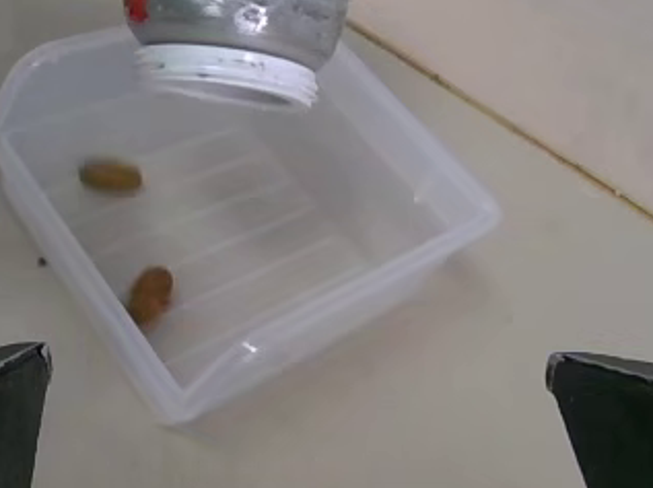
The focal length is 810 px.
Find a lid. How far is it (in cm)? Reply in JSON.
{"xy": [223, 75], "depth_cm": 15.8}
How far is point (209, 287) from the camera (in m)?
0.242
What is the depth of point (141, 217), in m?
0.249
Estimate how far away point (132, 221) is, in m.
0.247
